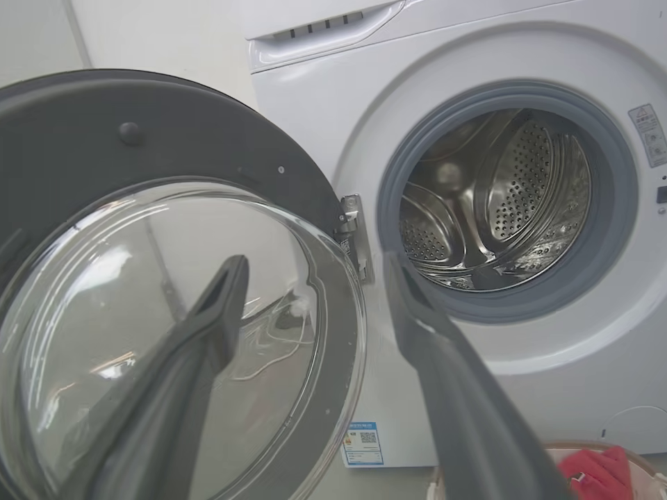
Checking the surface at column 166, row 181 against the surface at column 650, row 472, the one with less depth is the surface at column 166, row 181.
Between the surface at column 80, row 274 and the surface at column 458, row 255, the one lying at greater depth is the surface at column 458, row 255.
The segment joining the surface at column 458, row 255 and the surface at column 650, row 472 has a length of 54.0 centimetres.
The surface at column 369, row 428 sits 62.0 centimetres from the camera.
